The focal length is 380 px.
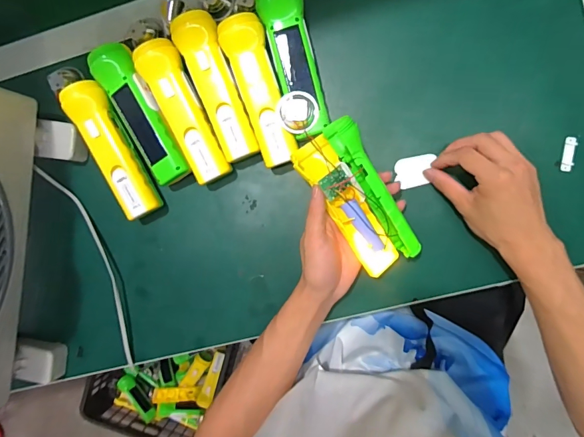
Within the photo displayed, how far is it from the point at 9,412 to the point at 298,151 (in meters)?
1.49

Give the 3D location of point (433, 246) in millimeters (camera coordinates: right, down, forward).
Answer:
(166, 32, 442)

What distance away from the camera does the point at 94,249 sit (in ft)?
1.57

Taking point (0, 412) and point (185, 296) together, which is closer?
point (185, 296)

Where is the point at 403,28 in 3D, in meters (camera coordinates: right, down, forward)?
(0.133, -0.226, 0.454)

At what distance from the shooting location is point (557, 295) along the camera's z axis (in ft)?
1.22

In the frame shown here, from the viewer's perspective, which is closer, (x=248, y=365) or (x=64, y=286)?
(x=248, y=365)

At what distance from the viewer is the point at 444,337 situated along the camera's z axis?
520mm

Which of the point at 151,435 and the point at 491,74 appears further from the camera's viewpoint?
the point at 151,435

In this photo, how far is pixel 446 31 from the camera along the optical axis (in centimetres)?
44.7

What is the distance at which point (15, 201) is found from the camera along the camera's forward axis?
425 millimetres

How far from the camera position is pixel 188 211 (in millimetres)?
478

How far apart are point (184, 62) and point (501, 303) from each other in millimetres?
560

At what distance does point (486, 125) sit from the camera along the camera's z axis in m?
0.44

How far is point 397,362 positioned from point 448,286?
119mm

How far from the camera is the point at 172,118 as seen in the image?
1.426 ft

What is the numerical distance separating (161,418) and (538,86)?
123.2 cm

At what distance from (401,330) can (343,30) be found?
0.39m

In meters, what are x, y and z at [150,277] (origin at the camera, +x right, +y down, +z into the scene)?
(-0.182, 0.076, 0.491)

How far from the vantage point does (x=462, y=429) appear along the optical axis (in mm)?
379

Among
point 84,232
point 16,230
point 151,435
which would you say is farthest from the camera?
point 151,435

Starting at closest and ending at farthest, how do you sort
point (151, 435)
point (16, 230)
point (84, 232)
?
1. point (16, 230)
2. point (84, 232)
3. point (151, 435)

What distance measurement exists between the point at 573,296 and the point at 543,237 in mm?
64
